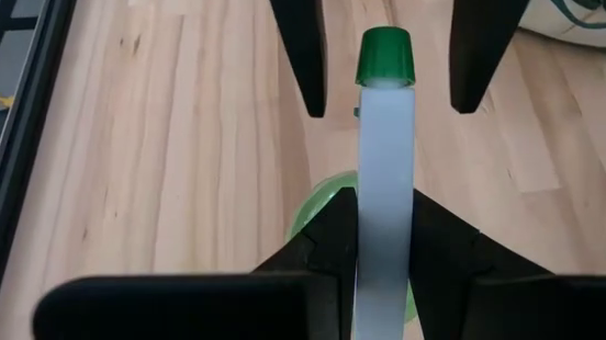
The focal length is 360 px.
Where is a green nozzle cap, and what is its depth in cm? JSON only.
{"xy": [384, 55], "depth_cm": 8.8}
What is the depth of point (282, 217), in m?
0.335
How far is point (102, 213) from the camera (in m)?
0.335
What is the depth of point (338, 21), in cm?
42.9
